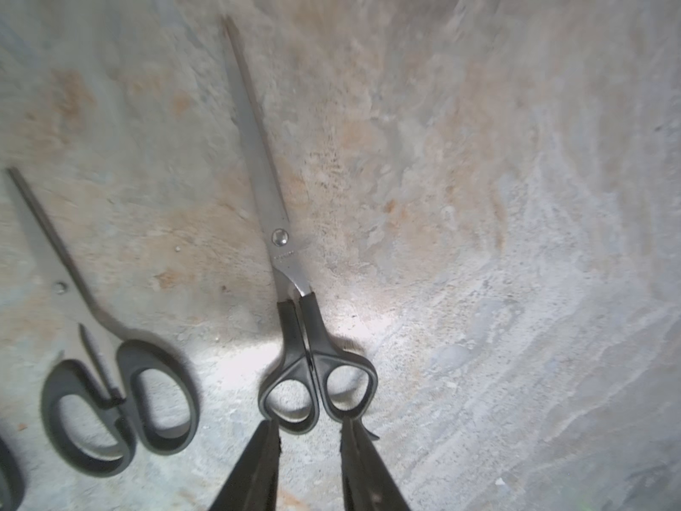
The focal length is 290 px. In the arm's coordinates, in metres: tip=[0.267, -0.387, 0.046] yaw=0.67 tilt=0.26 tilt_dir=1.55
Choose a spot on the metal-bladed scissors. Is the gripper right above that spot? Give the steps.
Metal-bladed scissors: at (310, 359)
Where the gripper would land: (306, 372)
Gap right in the image ~ 0.002 m
Gap up in the image ~ 0.005 m
Image right, in the arm's axes = (cos(yaw), sin(yaw)) = (cos(0.67), sin(0.67)) = (0.784, 0.621)
Image up, in the arm's axes = (-sin(yaw), cos(yaw)) = (-0.621, 0.784)
Move = gap right * image right + gap up * image up = 0.002 * (0.784, 0.621) + 0.005 * (-0.621, 0.784) = (-0.002, 0.005) m
New position = tip + move = (0.267, -0.387) + (-0.002, 0.005) = (0.265, -0.382) m
Distance to move = sqrt((-0.002)**2 + 0.005**2) = 0.005 m
Lined up (within 0.02 m)? 0.005 < 0.02, so yes
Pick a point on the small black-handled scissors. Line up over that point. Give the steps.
Small black-handled scissors: at (106, 384)
Where the gripper would land: (306, 372)
Gap right in the image ~ -0.078 m
Gap up in the image ~ 0.001 m
Image right, in the arm's axes = (cos(yaw), sin(yaw)) = (cos(0.67), sin(0.67)) = (0.784, 0.621)
Image up, in the arm's axes = (-sin(yaw), cos(yaw)) = (-0.621, 0.784)
Move = gap right * image right + gap up * image up = -0.078 * (0.784, 0.621) + 0.001 * (-0.621, 0.784) = (-0.062, -0.048) m
New position = tip + move = (0.267, -0.387) + (-0.062, -0.048) = (0.205, -0.435) m
Distance to move = sqrt((-0.062)**2 + (-0.048)**2) = 0.078 m
Lined up already (within 0.02 m)? 0.078 >= 0.02, so no
